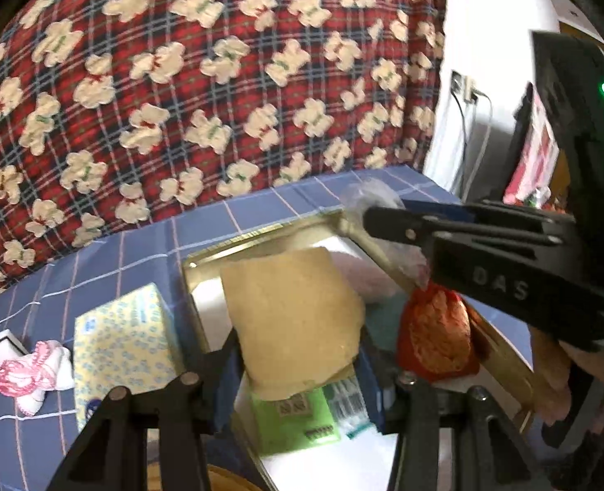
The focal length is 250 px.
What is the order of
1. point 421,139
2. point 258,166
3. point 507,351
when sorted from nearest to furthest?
point 507,351 → point 258,166 → point 421,139

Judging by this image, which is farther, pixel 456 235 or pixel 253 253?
pixel 253 253

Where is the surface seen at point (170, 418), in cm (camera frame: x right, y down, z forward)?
(-3.7, 4.8, 5.1)

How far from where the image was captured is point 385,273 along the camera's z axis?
0.265 m

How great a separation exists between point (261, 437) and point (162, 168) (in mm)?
366

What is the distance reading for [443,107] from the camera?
0.554m

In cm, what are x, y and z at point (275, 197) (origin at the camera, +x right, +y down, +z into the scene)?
(-4.4, -8.2, 42.1)

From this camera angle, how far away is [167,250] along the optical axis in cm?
30.6

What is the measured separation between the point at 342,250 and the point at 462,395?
23.4 centimetres

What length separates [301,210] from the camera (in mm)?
387

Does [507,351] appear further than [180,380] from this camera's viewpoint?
Yes

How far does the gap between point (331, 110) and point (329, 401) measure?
0.447m

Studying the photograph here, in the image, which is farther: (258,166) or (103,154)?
(258,166)

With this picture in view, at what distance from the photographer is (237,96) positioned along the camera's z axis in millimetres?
328

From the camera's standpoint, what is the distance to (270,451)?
4.29 inches

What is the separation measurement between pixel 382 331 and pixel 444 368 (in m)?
0.064

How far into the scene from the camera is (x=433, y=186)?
1.618 ft

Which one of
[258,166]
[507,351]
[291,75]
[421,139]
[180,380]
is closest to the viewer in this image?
[180,380]

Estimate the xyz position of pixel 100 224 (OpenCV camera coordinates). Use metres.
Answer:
(-0.320, -0.041, 0.307)

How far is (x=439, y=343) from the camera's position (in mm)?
160

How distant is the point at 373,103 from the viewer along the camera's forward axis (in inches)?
17.47

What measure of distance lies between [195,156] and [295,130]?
6.94 inches

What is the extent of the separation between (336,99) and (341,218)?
263 mm
